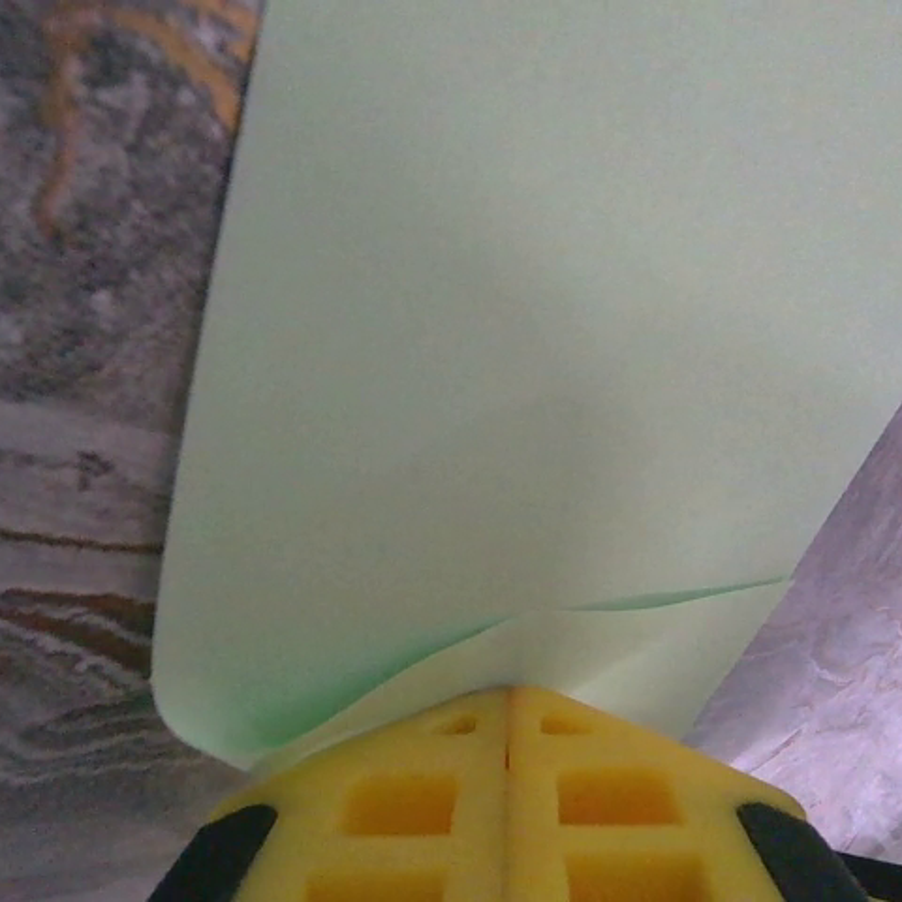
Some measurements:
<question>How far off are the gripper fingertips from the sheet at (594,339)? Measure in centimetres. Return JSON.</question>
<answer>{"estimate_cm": 5.3}</answer>
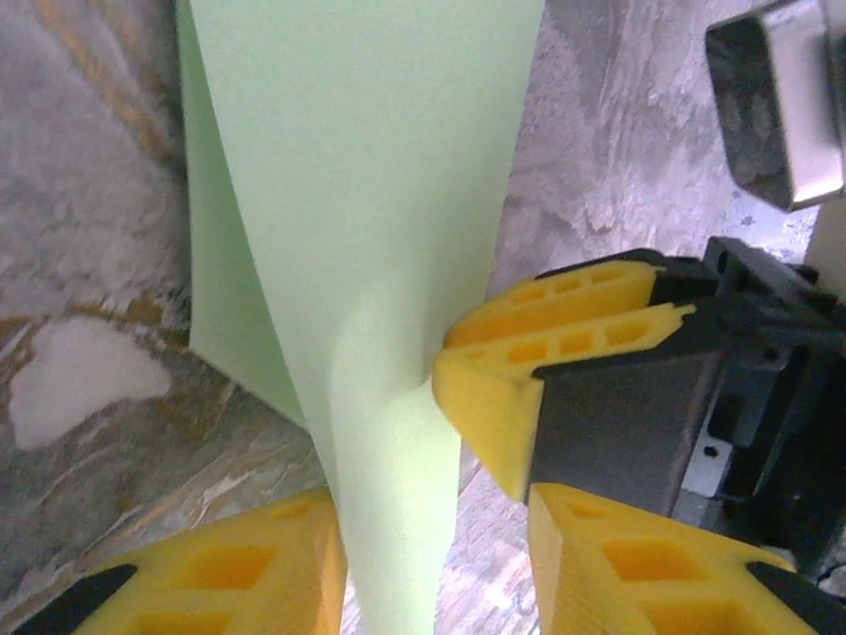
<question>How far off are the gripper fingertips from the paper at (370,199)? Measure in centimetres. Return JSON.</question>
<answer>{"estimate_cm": 6.5}</answer>
